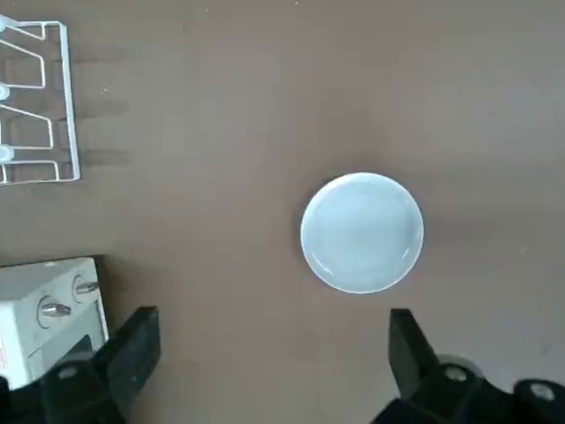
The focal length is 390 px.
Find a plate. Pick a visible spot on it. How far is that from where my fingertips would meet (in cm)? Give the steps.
Where the fingertips would meet: pixel (276, 314), depth ≈ 15.6 cm
Plate: pixel (361, 227), depth ≈ 60.3 cm
Forward = object depth - fingertip depth = 60.3 - 15.6 = 44.7 cm
Right of the fingertips ≈ 10.7 cm
Down from the fingertips ≈ 1.1 cm
Total distance = √(forward² + right² + down²) = √(44.7² + 10.7² + 1.1²) = 46.0 cm
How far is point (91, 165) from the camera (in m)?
0.592
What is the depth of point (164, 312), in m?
0.616
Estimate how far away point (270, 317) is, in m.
0.620
